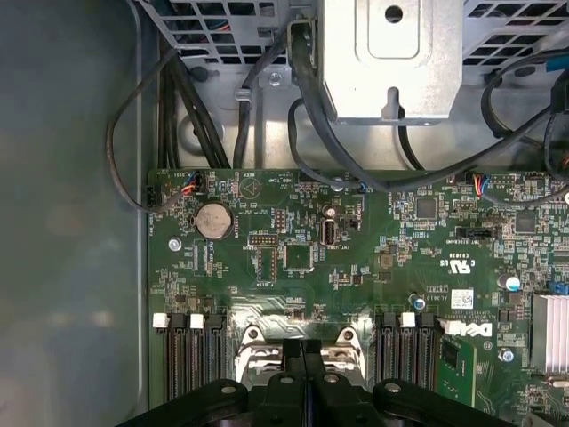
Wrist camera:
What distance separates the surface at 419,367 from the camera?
20.3 centimetres or so.

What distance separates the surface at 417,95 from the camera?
12.2 centimetres or so.

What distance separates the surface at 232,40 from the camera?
17.8 centimetres or so.

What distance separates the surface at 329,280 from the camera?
20.6 centimetres or so.

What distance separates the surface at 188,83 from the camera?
20.8 centimetres or so.

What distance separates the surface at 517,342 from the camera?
20.5 centimetres or so.

